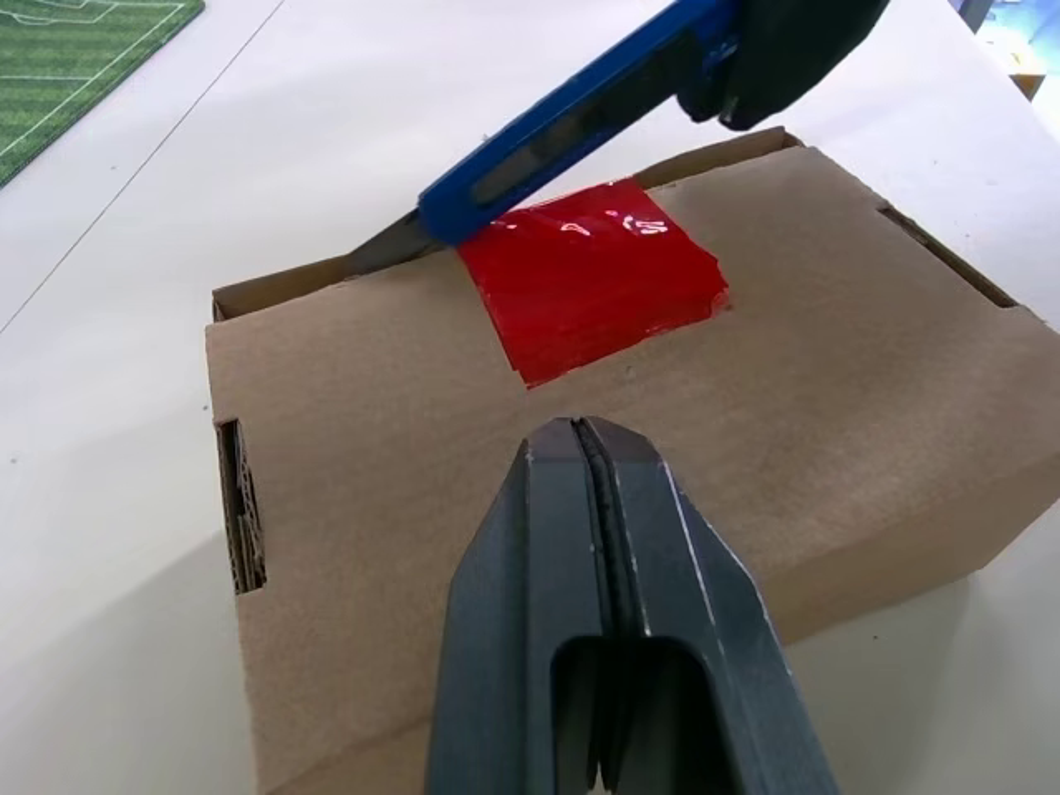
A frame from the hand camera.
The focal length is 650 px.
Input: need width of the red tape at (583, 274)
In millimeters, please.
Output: 43 mm
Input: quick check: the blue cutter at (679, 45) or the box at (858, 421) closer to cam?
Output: the box
